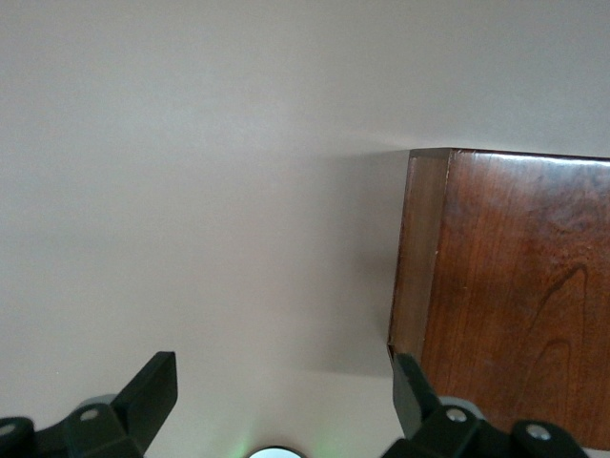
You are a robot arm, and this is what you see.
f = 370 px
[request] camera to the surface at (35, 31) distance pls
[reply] Somewhere near 59.4 centimeters.
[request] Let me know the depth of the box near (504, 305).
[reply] Roughly 41.7 centimeters from the viewpoint.
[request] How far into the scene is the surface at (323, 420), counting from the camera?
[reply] Roughly 70.4 centimeters.
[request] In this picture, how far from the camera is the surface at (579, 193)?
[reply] The surface at (579, 193) sits about 38.7 centimeters away.
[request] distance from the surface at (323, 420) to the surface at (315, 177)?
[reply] Roughly 45.9 centimeters.
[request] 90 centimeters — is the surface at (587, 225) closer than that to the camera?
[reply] Yes.
